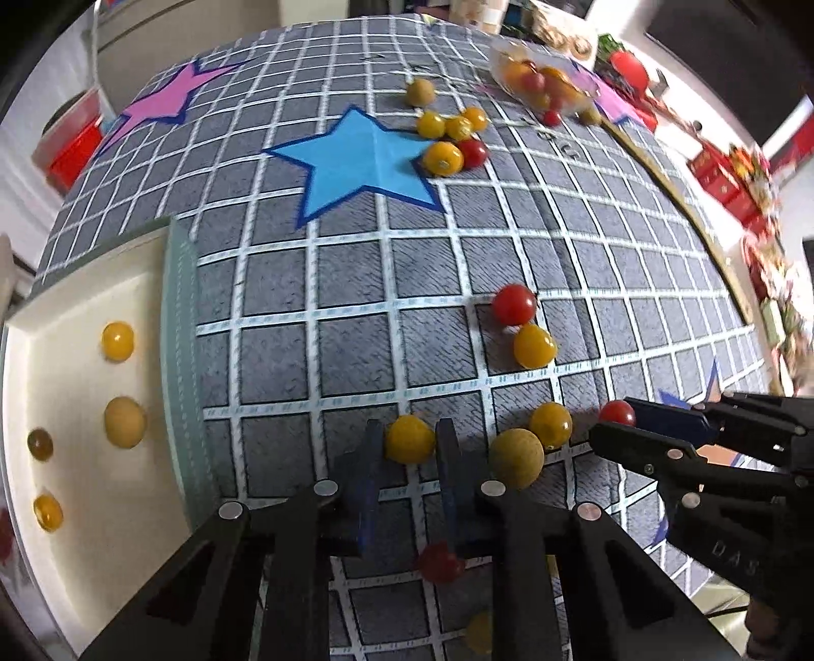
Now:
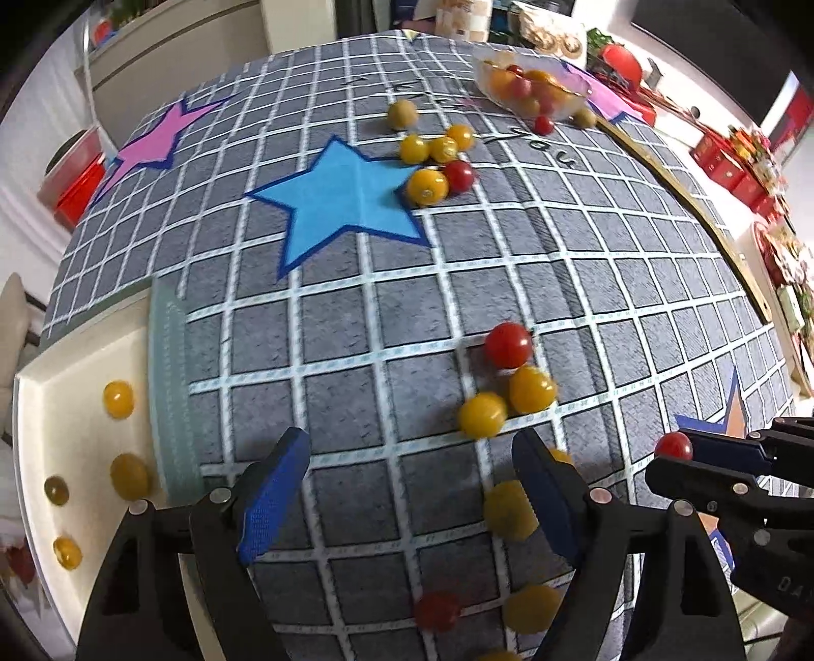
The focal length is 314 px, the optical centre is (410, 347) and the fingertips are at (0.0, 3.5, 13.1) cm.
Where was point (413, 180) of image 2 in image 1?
[430, 152]
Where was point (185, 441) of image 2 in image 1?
[190, 383]
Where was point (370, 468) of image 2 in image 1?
[380, 411]
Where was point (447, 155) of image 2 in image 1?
[462, 133]
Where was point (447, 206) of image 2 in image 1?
[460, 179]
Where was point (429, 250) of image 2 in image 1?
[442, 215]
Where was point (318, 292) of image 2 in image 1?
[335, 243]
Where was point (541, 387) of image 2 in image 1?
[543, 345]
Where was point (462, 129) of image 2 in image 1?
[477, 112]
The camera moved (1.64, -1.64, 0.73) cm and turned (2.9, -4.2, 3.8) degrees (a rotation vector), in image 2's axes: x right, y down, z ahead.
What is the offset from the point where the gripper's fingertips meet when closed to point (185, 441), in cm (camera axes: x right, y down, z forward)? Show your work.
In image 1: (190, 383)
Lens distortion: too large to triangulate
Depth by eye ≈ 12.0 cm
Right of the camera ≈ -11.0 cm
Down from the camera ≈ 4.6 cm
Offset = (right, down, depth) − fingertips = (-11.0, 4.6, 12.0) − (0.0, 3.5, 13.1) = (-11.0, 1.1, -1.1) cm
If I closed now, would that point be between the fingertips? no
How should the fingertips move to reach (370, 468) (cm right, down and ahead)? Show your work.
In image 1: (380, 411)
Lens distortion: too large to triangulate
Depth by eye ≈ 12.9 cm
Right of the camera ≈ -1.7 cm
Down from the camera ≈ 5.3 cm
Offset = (right, down, depth) − fingertips = (-1.7, 5.3, 12.9) − (0.0, 3.5, 13.1) = (-1.7, 1.8, -0.2) cm
If I closed now, would that point be between the fingertips? maybe
